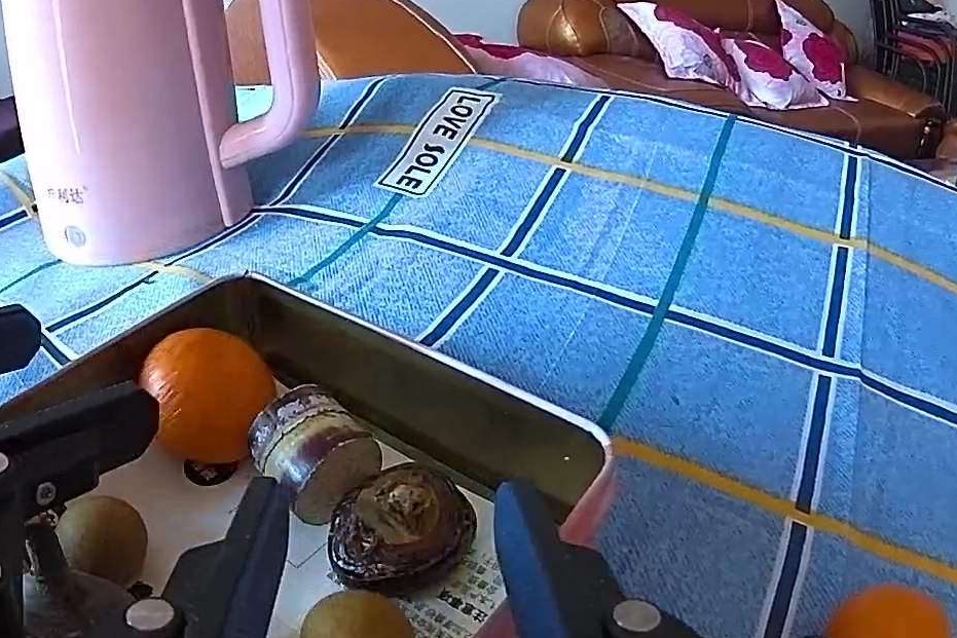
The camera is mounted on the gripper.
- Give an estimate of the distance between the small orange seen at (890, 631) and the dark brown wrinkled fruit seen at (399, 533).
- 5.3 inches
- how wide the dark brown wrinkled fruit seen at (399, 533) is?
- 1.6 inches
